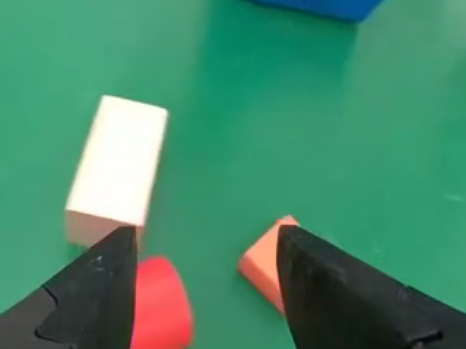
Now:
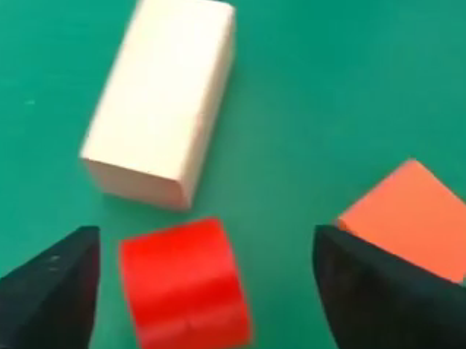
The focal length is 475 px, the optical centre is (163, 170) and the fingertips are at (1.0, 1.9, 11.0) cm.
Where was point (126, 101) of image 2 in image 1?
[98, 170]
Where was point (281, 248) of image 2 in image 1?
[202, 278]
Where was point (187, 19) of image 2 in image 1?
[137, 116]
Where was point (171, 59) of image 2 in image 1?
[129, 142]
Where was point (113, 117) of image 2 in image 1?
[89, 181]
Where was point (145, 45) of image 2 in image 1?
[109, 132]
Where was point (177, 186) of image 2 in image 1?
[138, 230]
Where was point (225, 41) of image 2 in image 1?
[163, 132]
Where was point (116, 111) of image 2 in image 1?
[91, 177]
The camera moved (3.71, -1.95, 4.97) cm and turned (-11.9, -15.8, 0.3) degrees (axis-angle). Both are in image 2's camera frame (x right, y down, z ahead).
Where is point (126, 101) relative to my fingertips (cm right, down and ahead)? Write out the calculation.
Match in image 1: (98, 170)
Lens distortion: small
With the camera's turn undone = (98, 170) rotated by (11.9, 15.8, -0.3) degrees = (230, 69)
Parallax in x = 230 - 126 = 104 px
Pixels from centre = 230 - 163 = 67 px
Depth = (focal length * move right - pixels from centre * move ahead) / parallax = (475 * 3.71 - 67 * 4.97) / 104 = (1762.25 - 332.99) / 104 = 1429.26 / 104 = 13.7 cm
Right of the camera = (x - centre x) * depth / focal length = (126 - 163) * 13.7 / 475 = -1.1 cm
Down from the camera = (y - centre y) * depth / focal length = (101 - 170) * 13.7 / 475 = -2.0 cm
Offset = (right, down, depth) - fingertips = (-1.1, -2.0, 13.7) - (1.0, 1.9, 11.0) = (-2.1, -3.9, 2.7) cm
Would the fingertips close on that exact spot? no
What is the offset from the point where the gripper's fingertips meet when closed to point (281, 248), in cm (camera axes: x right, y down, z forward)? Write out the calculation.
Match in image 1: (202, 278)
Lens distortion: small
With the camera's turn undone = (202, 278) rotated by (11.9, 15.8, -0.3) degrees = (338, 180)
Parallax in y = 180 - 248 = -68 px
Pixels from centre = 180 - 170 = 10 px
Depth = (focal length * move down - pixels from centre * move ahead) / parallax = (475 * (-1.95) - 10 * 4.97) / (-68) = (-926.25 - 49.7) / (-68) = -975.95 / (-68) = 14.4 cm
Right of the camera = (x - centre x) * depth / focal length = (281 - 163) * 14.4 / 475 = 3.6 cm
Down from the camera = (y - centre y) * depth / focal length = (248 - 170) * 14.4 / 475 = 2.4 cm
Offset = (right, down, depth) - fingertips = (3.6, 2.4, 14.4) - (1.0, 1.9, 11.0) = (2.6, 0.5, 3.4) cm
Would the fingertips close on that exact spot? no
